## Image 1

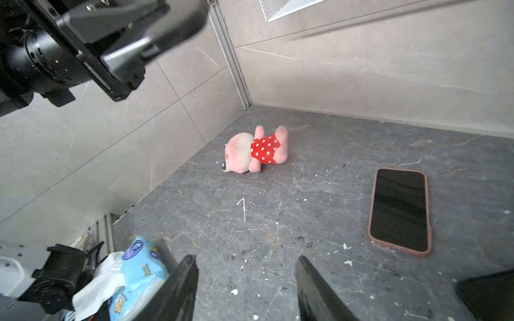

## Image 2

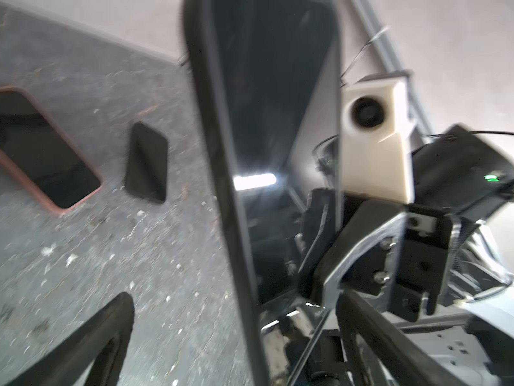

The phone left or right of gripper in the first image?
right
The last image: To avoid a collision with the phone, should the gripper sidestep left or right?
right
